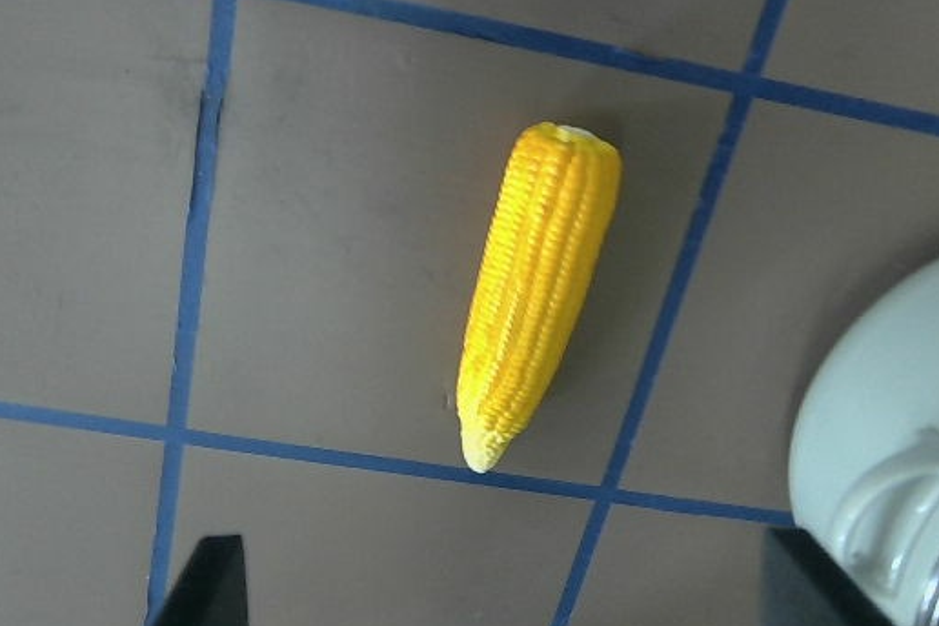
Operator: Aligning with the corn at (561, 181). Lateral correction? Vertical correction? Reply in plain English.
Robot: Move the gripper 4.4 cm to the right and 6.4 cm up.
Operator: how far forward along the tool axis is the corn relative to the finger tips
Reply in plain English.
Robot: Approximately 21.2 cm.
